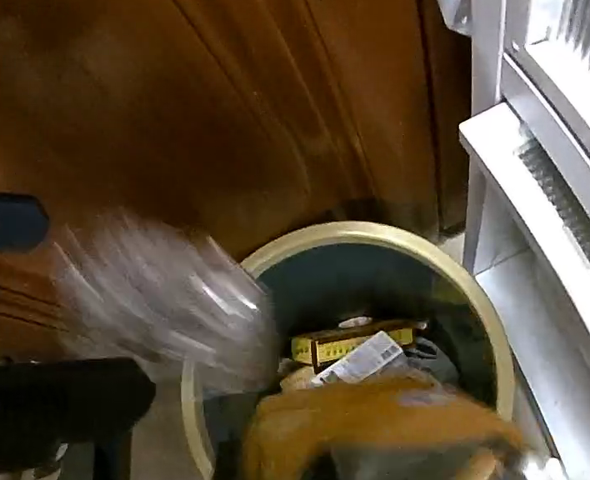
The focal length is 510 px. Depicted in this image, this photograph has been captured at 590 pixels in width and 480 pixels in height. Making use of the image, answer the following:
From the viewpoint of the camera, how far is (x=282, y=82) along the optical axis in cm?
25.1

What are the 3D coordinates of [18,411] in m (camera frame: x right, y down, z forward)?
(-0.047, 0.028, 0.074)

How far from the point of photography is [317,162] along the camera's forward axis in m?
0.33

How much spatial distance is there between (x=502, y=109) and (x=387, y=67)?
0.09m

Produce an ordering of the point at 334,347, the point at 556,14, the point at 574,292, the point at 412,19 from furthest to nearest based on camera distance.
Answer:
the point at 334,347
the point at 412,19
the point at 574,292
the point at 556,14

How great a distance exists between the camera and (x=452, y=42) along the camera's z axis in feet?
0.86

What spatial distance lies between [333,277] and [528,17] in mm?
313

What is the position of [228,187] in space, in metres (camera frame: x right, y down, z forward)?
(-0.041, -0.033, 0.316)

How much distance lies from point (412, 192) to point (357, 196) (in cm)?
5.8

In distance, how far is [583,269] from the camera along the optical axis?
17.4cm

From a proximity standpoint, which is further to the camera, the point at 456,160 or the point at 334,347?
the point at 334,347

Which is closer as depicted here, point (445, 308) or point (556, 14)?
point (556, 14)

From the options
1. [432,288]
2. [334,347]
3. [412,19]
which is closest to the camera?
[412,19]

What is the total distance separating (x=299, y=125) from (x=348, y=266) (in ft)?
0.53

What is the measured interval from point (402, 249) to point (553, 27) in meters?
0.23

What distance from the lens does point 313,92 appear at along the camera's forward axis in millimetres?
266

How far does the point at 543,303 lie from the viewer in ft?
1.38

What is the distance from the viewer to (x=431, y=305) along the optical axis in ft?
1.37

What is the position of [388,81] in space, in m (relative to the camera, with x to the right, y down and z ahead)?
(0.053, -0.091, 0.278)

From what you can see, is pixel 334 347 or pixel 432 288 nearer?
pixel 432 288

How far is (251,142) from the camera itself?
285 mm

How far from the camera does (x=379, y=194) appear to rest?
396 millimetres

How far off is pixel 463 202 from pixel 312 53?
29.0 centimetres
